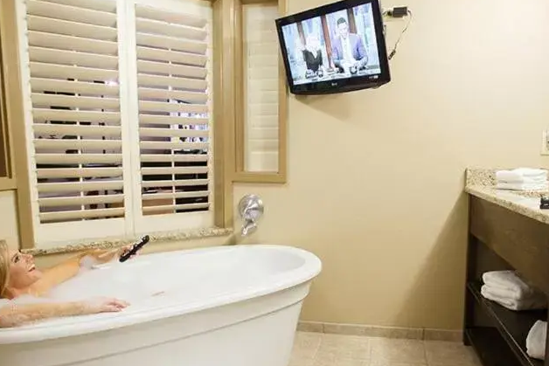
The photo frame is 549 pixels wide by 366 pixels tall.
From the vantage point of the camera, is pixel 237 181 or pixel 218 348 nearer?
pixel 218 348

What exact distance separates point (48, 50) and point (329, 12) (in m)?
1.46

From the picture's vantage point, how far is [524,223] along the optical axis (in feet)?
3.82

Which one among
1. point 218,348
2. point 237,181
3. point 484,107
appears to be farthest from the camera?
point 237,181

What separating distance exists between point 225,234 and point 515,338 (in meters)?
1.66

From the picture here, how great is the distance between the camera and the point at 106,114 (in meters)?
2.12

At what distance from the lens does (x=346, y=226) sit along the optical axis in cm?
221

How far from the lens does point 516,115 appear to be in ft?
6.28

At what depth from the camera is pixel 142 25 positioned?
7.25ft

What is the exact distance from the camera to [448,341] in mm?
2036

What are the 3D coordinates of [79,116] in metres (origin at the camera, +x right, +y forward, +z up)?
(-1.03, 2.07, 0.35)

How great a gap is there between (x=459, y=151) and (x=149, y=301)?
1.82 metres

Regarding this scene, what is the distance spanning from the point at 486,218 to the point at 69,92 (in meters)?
2.25

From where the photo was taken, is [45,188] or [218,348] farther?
[45,188]

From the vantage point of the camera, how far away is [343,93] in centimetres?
213

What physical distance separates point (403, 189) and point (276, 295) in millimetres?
1038

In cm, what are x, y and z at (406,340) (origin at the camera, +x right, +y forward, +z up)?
(84, 209, -99)

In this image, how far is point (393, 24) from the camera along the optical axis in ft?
6.81

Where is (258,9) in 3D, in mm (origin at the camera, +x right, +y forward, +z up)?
(-85, 2412, 1118)

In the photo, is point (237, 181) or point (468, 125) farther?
point (237, 181)

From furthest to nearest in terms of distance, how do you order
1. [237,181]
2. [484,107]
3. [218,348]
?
[237,181], [484,107], [218,348]

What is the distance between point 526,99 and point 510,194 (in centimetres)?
72

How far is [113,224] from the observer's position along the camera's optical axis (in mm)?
2184
